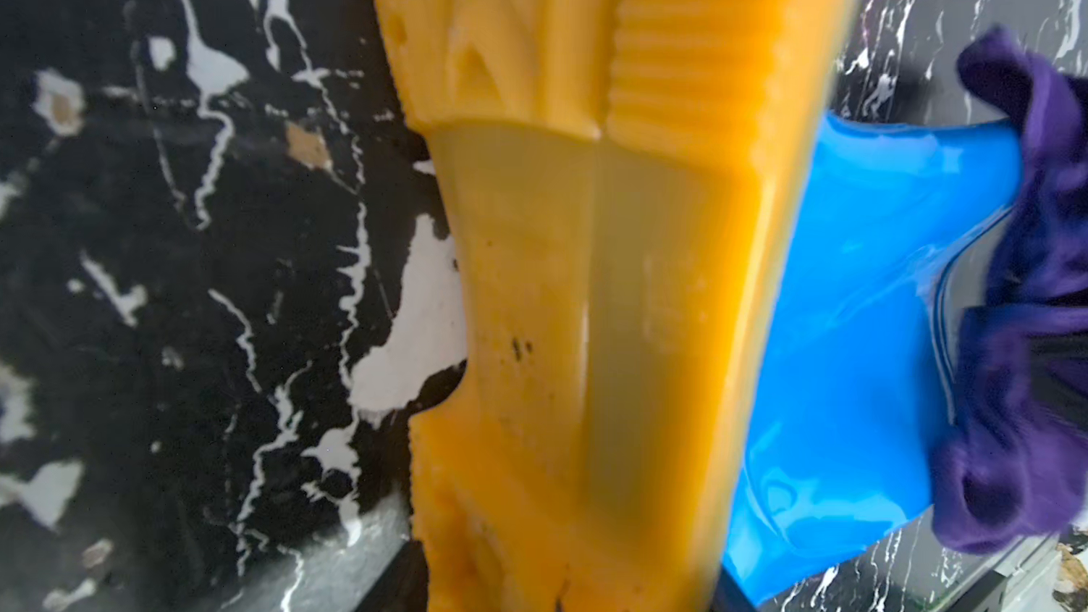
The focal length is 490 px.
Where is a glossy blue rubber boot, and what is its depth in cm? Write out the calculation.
Pixel: (911, 191)
Edges: (816, 572), (925, 129)
Apparent span = sqrt((925 - 816)**2 + (572 - 129)**2) = 456 px
Physical span ~ 14.6 cm
Distance from the camera = focal length * physical span / apparent span = 490 * 14.6 / 456 = 15.7 cm
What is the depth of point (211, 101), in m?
0.081
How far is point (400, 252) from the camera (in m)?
0.101
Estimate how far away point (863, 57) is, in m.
0.174
